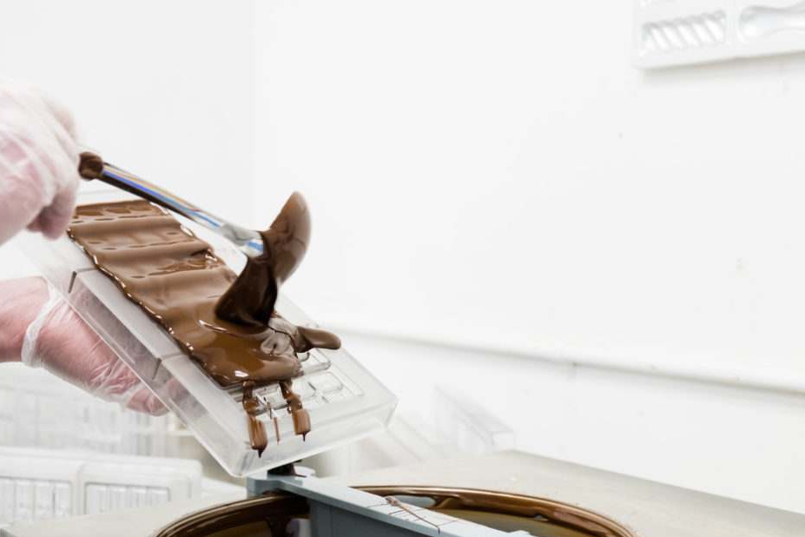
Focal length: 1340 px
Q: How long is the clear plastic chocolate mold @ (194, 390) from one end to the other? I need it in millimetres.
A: A ruler laid along the clear plastic chocolate mold @ (194, 390) would read about 249 millimetres.
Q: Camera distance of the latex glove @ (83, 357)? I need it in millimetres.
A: In this image, the depth of the latex glove @ (83, 357) is roughly 943 millimetres.
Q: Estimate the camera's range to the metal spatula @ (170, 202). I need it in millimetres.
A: Along the camera's viewing axis, the metal spatula @ (170, 202) is 827 millimetres out.
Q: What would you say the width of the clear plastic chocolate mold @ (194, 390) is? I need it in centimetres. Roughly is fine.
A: The breadth of the clear plastic chocolate mold @ (194, 390) is about 11 centimetres.
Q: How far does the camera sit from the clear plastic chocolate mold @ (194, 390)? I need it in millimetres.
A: The clear plastic chocolate mold @ (194, 390) lies at roughly 810 millimetres from the camera.
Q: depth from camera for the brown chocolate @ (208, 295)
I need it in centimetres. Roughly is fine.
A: The brown chocolate @ (208, 295) lies at roughly 88 centimetres from the camera.
